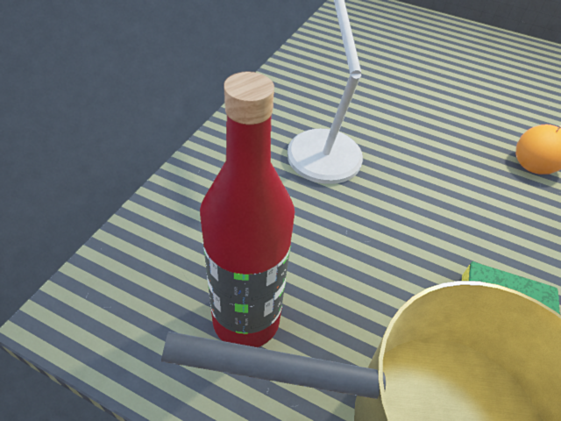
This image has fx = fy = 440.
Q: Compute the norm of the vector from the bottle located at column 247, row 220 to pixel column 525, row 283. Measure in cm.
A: Around 37.3 centimeters
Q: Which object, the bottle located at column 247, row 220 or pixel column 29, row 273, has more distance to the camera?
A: Pixel column 29, row 273
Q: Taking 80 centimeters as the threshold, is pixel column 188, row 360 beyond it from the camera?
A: No
